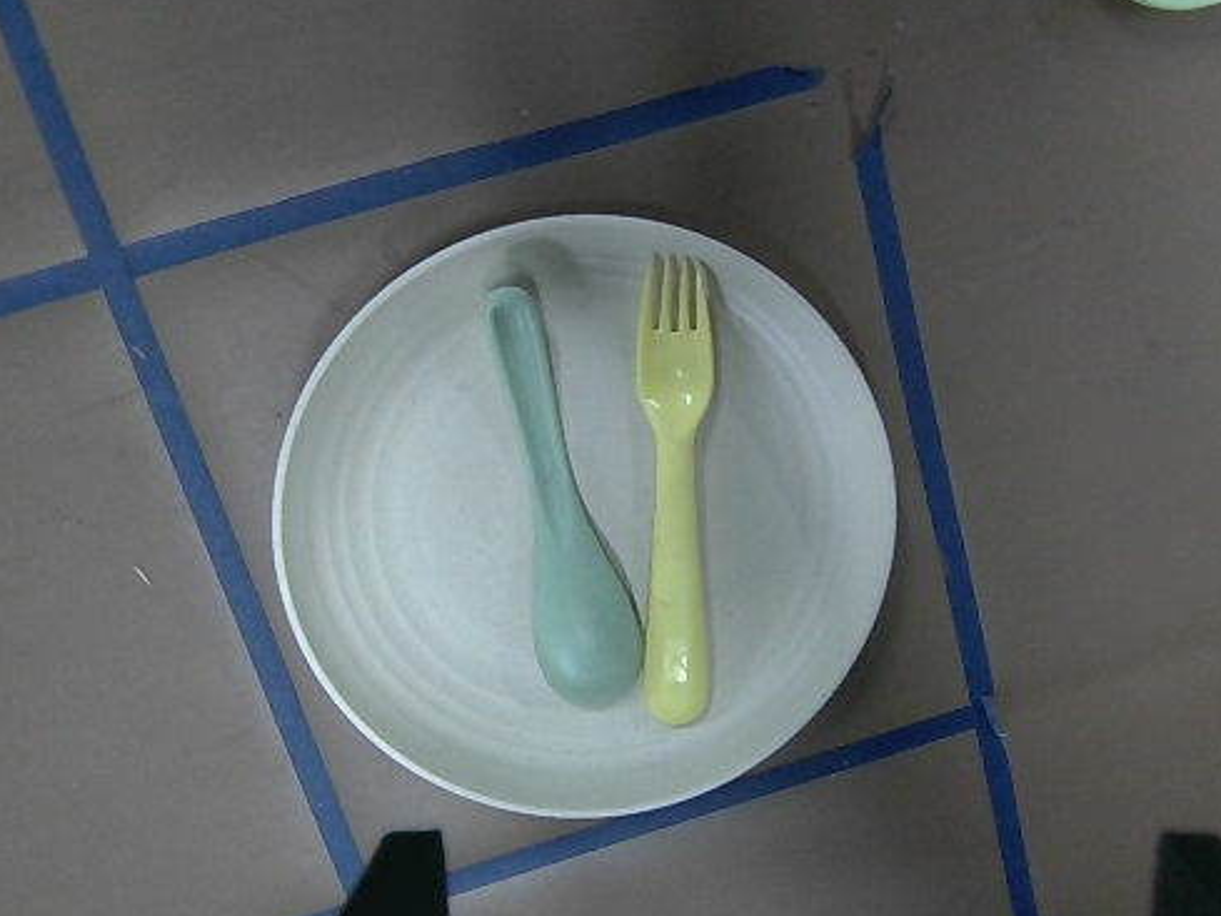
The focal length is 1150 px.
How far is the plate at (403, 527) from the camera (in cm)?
35.6
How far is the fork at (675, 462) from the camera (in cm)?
36.2
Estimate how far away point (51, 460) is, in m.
0.327
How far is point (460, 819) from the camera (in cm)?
37.4
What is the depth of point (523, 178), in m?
0.332
